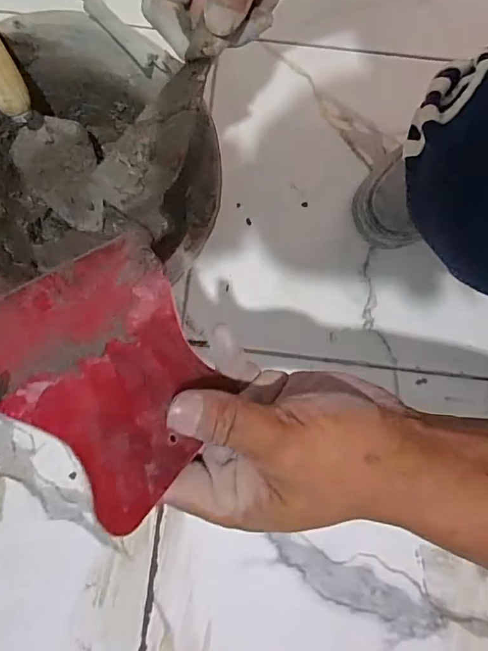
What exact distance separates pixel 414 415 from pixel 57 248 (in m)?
0.425

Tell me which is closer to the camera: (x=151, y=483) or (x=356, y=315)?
(x=151, y=483)

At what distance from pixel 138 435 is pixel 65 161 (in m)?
0.390

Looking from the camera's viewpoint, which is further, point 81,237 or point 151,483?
point 81,237

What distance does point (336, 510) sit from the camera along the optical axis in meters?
0.242

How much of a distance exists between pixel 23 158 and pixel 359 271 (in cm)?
41.3

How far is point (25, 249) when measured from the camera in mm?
517

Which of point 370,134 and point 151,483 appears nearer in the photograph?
point 151,483

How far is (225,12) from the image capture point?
0.781ft

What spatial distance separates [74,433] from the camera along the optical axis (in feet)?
0.703

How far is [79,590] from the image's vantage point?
604 millimetres

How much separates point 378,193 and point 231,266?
19.4 cm

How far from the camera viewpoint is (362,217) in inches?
22.67

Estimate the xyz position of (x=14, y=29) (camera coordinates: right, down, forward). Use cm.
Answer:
(-20.9, -26.9, 39.9)

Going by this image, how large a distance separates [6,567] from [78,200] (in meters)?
0.410

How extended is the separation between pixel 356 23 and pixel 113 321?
57.5cm

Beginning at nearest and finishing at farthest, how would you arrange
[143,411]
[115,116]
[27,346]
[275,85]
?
[27,346] → [143,411] → [115,116] → [275,85]

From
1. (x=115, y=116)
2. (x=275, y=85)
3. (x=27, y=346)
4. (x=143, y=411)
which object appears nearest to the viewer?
(x=27, y=346)

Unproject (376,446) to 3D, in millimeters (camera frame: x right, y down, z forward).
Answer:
(58, 50, 238)

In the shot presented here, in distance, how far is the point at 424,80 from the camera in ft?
1.971

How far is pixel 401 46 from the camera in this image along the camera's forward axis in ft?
1.984

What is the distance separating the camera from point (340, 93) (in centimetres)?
60.4

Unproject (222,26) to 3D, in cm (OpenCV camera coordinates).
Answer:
(-1.1, -16.4, 24.5)
